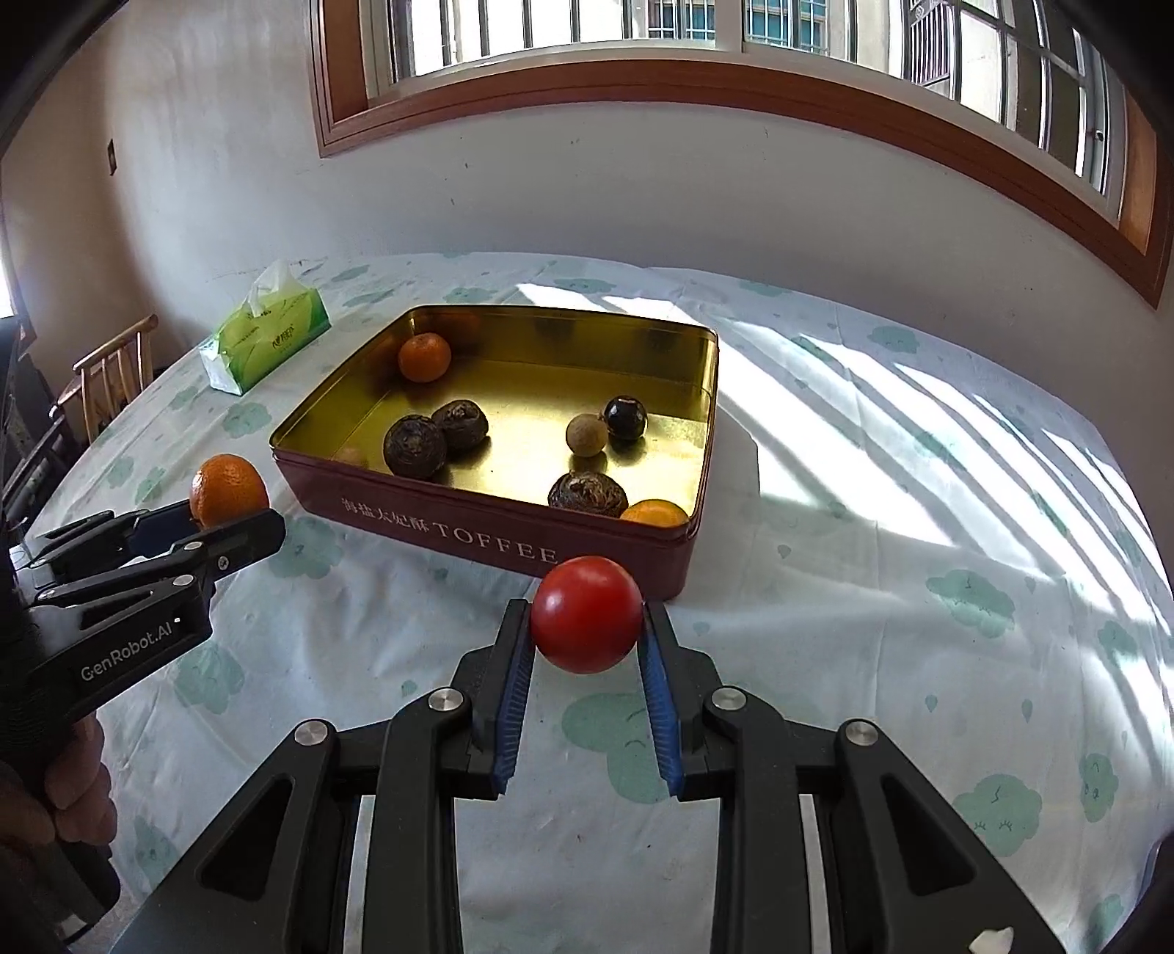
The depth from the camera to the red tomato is 4.1 inches.
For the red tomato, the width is 1.1 inches.
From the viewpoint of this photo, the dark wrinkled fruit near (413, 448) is 9.5 inches away.
